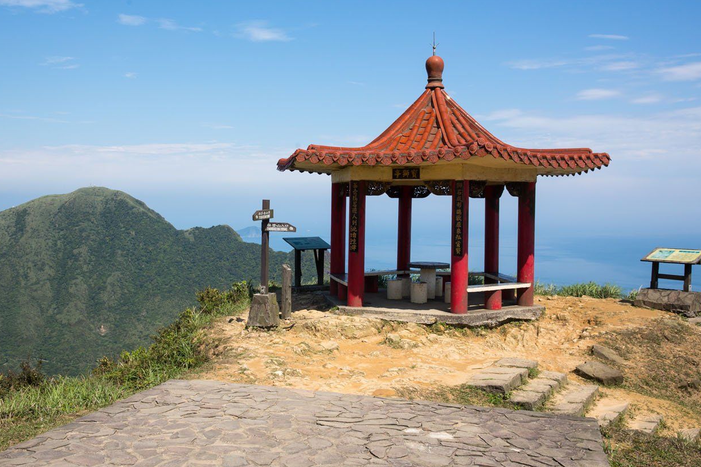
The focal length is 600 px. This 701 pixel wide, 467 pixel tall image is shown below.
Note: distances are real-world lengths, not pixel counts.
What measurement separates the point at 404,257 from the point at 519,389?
724 centimetres

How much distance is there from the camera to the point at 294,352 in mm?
9533

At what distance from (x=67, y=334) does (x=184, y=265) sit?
10511mm

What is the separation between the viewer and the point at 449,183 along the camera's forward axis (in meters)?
11.5

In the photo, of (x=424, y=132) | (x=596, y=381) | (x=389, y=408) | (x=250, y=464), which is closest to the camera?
(x=250, y=464)

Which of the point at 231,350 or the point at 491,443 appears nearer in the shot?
the point at 491,443

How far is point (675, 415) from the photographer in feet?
27.8

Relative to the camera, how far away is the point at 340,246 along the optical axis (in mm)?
13688

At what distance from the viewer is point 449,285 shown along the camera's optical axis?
514 inches

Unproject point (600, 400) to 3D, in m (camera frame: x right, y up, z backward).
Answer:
(3.56, -2.39, -8.60)

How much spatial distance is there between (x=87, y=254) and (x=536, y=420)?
144ft

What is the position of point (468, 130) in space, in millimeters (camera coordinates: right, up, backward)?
(2341, 2038, -11877)

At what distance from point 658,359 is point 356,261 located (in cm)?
567

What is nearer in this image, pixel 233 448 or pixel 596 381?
pixel 233 448

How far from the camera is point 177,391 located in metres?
7.68

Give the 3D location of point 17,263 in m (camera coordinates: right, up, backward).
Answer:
(-24.46, -2.22, -43.97)

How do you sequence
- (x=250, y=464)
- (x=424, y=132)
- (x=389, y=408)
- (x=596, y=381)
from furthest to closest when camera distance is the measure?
1. (x=424, y=132)
2. (x=596, y=381)
3. (x=389, y=408)
4. (x=250, y=464)

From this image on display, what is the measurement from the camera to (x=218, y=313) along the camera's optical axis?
1228cm

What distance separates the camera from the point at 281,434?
6208mm

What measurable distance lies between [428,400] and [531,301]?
19.1ft

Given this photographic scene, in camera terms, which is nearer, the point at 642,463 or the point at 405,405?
the point at 642,463

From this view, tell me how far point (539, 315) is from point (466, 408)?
5863 mm

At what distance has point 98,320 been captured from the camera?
123 ft
